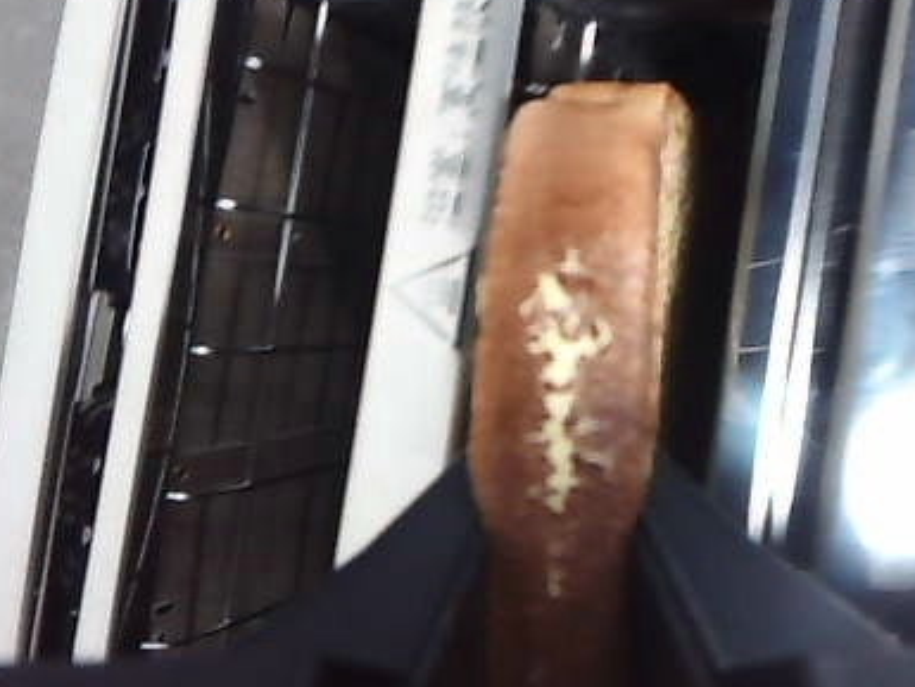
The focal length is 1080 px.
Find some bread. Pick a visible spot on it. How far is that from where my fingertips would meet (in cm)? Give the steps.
Where the fingertips would meet: pixel (559, 449), depth ~ 13.3 cm
Bread: pixel (578, 300), depth ~ 9.5 cm
Ahead = object depth - fingertip depth = 9.5 - 13.3 = -3.8 cm
Right of the fingertips ~ 0.2 cm
Down from the fingertips ~ -2.1 cm
Straight-line distance = sqrt(ahead**2 + right**2 + down**2) = sqrt((-3.8)**2 + 0.2**2 + (-2.1)**2) = 4.3 cm
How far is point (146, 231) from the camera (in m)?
0.186
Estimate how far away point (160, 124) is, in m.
0.187
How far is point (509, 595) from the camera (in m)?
0.096
